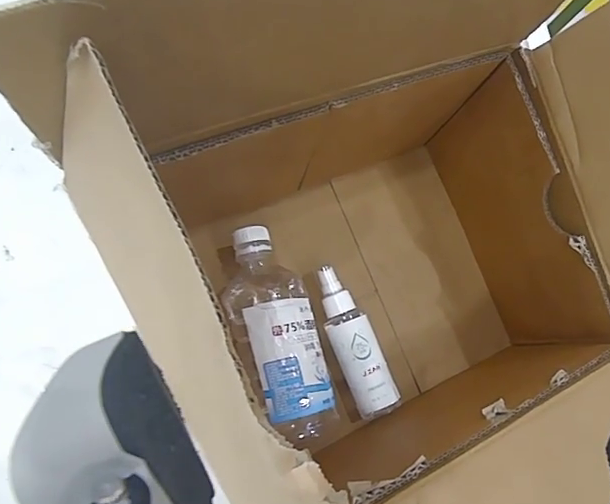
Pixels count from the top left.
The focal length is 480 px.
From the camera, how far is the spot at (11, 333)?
Approximately 0.405 m
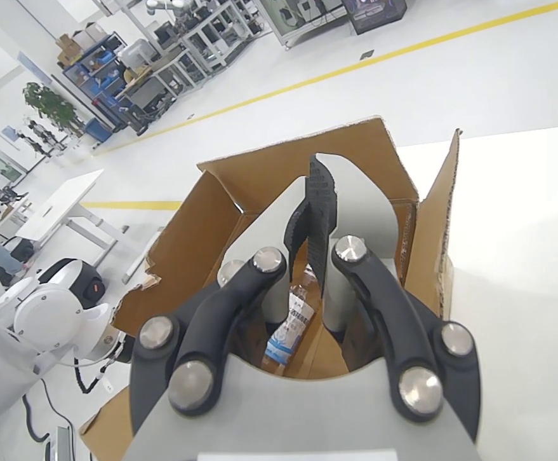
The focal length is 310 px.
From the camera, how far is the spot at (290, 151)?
Approximately 0.365 m
